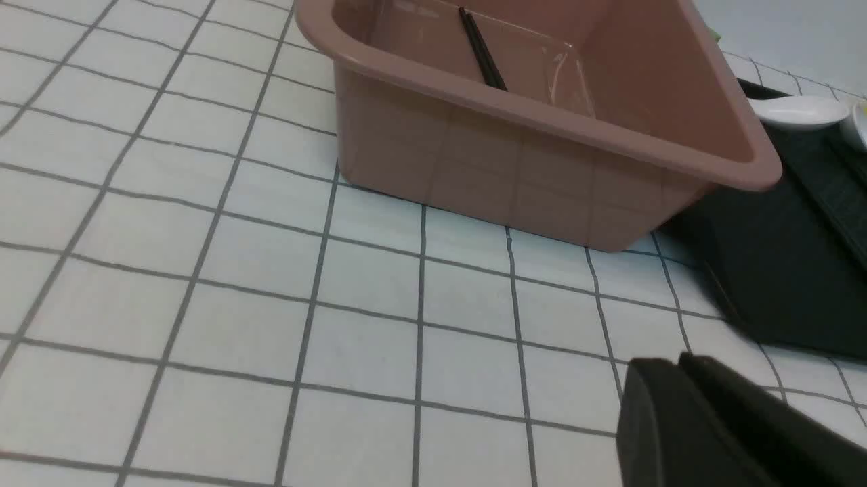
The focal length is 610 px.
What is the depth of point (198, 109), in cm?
31.8
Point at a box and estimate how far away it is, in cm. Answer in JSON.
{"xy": [542, 168], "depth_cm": 28.7}
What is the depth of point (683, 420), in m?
0.094
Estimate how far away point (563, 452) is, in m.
0.251
